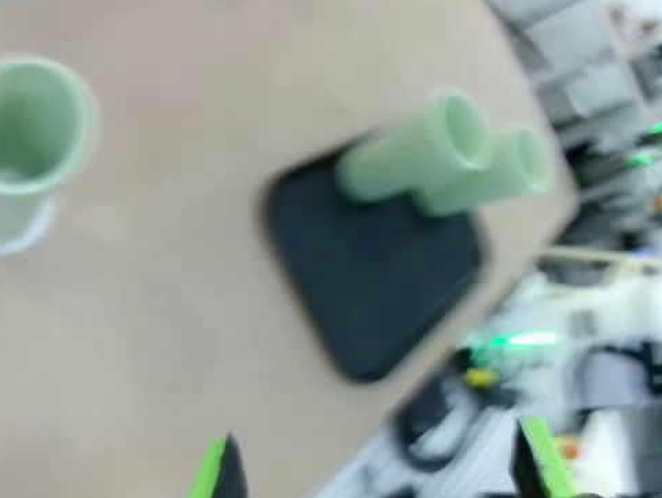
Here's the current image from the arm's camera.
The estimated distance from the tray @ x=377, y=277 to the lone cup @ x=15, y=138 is 43 centimetres.
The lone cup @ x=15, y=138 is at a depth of 32 centimetres.
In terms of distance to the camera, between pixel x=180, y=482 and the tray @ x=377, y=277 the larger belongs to the tray @ x=377, y=277.
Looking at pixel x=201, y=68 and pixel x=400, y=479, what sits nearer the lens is pixel x=201, y=68.
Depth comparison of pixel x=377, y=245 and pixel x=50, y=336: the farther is pixel x=377, y=245.
